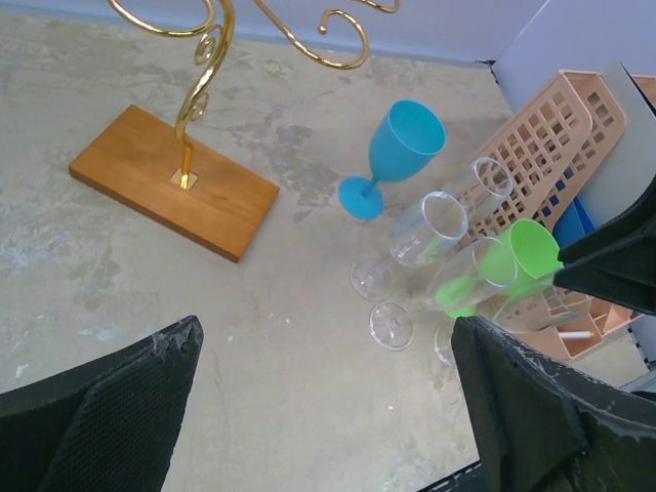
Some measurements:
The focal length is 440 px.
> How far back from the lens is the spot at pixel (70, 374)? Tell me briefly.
3.9 inches, roughly.
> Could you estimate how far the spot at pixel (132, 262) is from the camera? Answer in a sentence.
The camera is 19.7 inches from the spot at pixel (132, 262).
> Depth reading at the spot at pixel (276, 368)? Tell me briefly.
19.9 inches, roughly.
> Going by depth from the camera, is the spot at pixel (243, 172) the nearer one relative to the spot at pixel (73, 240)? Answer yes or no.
No
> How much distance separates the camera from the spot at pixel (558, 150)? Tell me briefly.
Around 20.7 inches.
